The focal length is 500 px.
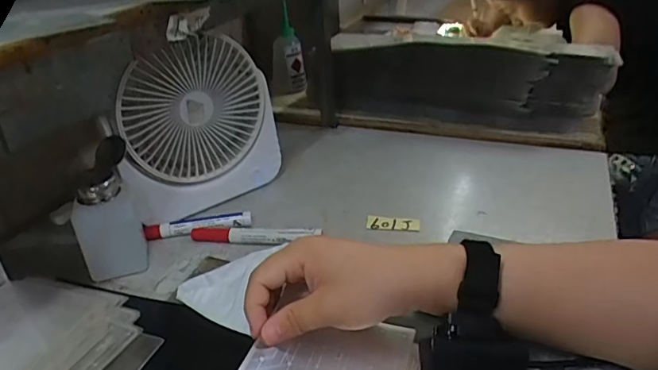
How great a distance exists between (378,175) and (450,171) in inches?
3.74

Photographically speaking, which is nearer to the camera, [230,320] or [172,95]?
[230,320]

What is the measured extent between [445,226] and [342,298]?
21.9 centimetres

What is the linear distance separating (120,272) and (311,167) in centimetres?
27.7

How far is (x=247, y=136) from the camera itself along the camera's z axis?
0.603 m

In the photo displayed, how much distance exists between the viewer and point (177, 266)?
515mm

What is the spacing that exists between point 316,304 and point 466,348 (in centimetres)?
10.7

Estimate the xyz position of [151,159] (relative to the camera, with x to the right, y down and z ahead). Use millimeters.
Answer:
(-202, -29, 572)

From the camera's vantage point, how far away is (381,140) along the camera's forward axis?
742mm

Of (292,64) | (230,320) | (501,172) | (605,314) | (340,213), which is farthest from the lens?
(292,64)

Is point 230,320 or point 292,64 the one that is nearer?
point 230,320

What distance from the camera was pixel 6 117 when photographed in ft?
1.920

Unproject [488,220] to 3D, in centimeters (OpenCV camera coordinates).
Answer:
(17.4, 3.9, 54.9)

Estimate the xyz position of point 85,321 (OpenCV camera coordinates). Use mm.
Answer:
(-194, 109, 399)

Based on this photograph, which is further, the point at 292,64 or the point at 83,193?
the point at 292,64

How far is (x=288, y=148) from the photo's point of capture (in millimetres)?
708

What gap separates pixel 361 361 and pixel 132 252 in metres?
0.265

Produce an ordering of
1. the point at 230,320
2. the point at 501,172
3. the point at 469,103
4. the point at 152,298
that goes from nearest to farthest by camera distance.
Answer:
the point at 230,320 < the point at 152,298 < the point at 501,172 < the point at 469,103

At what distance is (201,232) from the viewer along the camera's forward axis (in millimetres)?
545

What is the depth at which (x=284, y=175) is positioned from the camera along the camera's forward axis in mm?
661

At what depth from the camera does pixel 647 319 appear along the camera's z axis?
13.26 inches

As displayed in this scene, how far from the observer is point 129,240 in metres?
0.501

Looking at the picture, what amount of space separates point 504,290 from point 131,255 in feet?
1.165
